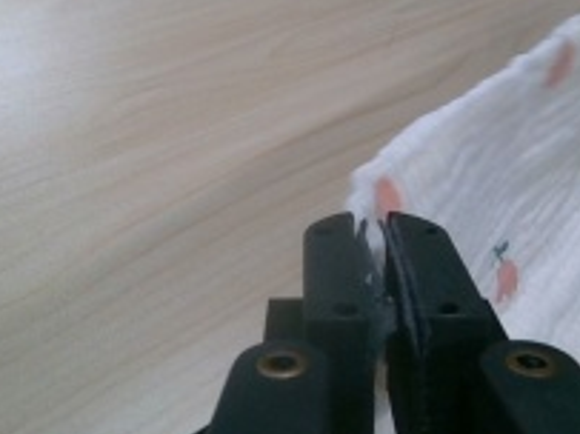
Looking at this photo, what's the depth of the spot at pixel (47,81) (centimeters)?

That's 25.1cm.

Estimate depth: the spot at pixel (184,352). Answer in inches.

Depth: 7.5in.

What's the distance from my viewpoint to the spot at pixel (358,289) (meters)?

It's about 0.086m away.

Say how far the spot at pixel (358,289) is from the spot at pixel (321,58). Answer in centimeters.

About 24.0cm, straight-line.

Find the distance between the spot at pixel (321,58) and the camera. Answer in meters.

That's 0.309m.

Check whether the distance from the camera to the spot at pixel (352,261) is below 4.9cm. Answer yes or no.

no

